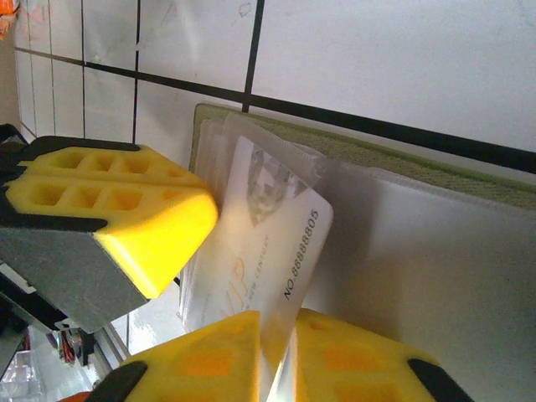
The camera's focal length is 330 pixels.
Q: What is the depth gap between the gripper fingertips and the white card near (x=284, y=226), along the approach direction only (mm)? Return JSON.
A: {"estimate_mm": 12}
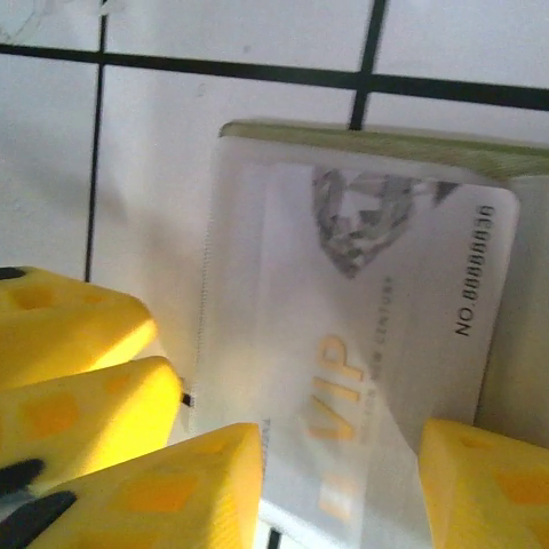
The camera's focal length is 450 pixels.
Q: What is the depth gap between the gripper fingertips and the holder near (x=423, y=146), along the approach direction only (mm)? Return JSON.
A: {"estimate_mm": 27}
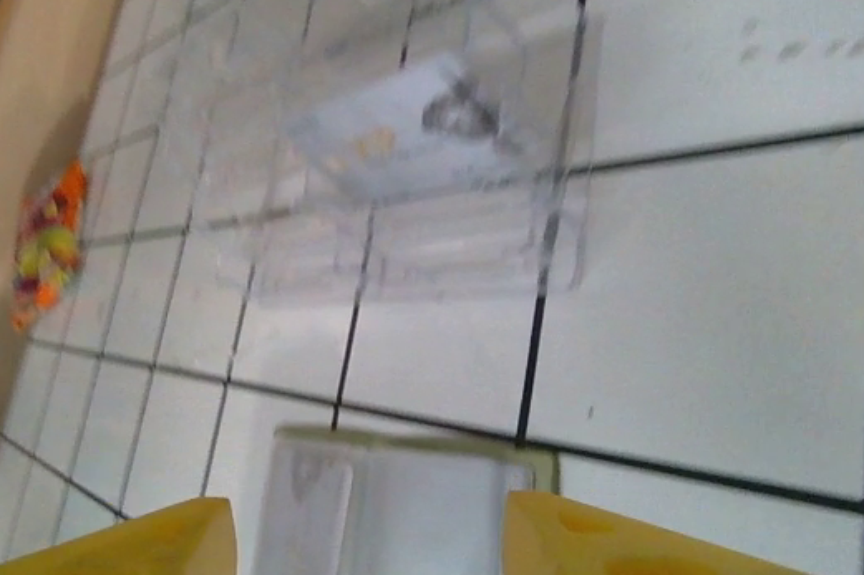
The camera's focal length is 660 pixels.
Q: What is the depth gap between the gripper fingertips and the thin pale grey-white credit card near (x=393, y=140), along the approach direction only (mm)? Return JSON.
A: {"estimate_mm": 170}
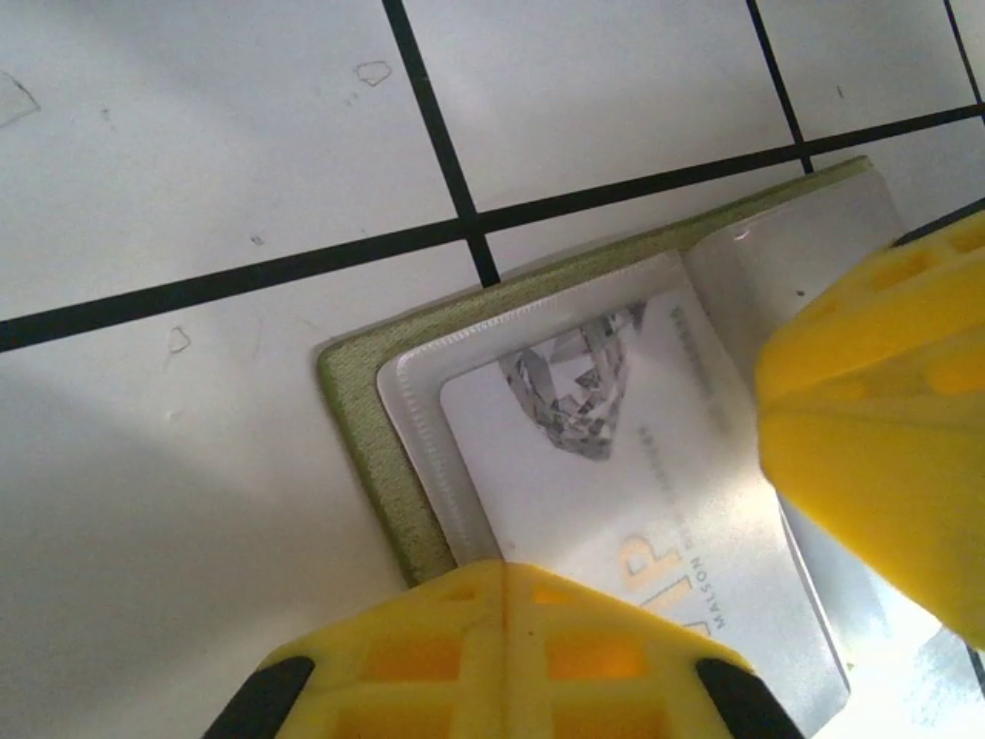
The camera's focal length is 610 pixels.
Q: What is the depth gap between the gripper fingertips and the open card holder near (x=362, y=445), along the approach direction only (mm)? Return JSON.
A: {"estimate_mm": 10}
